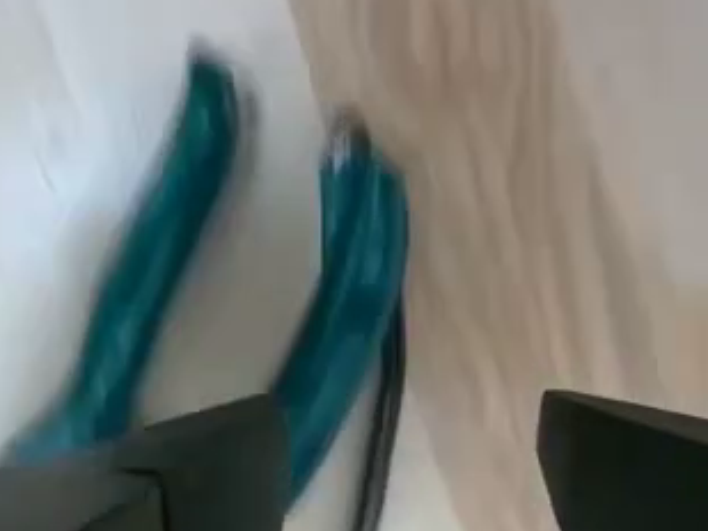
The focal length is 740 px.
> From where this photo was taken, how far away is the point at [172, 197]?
Around 0.136 metres.
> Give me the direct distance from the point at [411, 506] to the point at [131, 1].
Around 0.112 metres.
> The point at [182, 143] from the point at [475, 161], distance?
Around 0.054 metres.
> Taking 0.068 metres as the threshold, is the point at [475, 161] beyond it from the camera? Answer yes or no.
Yes.
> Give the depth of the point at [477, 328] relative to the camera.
Around 0.146 metres.
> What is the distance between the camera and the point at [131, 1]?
Around 0.135 metres.
